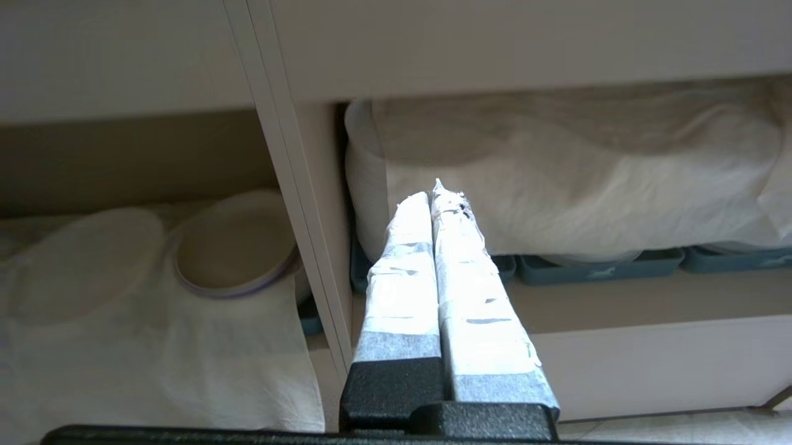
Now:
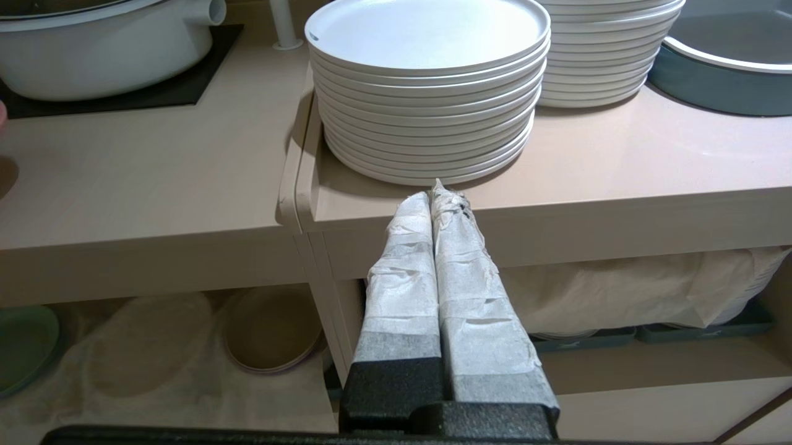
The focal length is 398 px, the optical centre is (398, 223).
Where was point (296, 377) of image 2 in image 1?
[261, 303]
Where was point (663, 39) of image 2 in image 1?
out of view
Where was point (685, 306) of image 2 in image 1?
[754, 215]
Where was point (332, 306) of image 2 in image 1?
[293, 154]
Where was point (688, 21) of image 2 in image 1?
out of view
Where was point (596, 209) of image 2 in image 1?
out of view
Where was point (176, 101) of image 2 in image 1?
out of view
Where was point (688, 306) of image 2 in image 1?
[759, 214]
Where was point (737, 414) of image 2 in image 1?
out of view
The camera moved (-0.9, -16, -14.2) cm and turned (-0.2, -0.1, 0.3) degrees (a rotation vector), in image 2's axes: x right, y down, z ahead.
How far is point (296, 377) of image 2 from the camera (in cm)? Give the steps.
In image 1: (261, 303)
Lens distortion: small
Corrected for the turn = (261, 303) rotated by (0.2, 0.1, -0.3) degrees = (262, 302)
Shift in y = 302 - 377 = -75 px
Pixels from centre = 302 - 223 = 79 px
Depth = (focal length × move down - pixels from centre × move ahead) / shift = (398 × (-16) - 79 × (-14.2)) / (-75) = (-6368 - (-1121.8)) / (-75) = -5246.2 / (-75) = 69.9 cm
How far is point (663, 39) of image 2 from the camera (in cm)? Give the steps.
In image 1: out of view, so can't triangulate
Estimated depth ≈ 46.2 cm
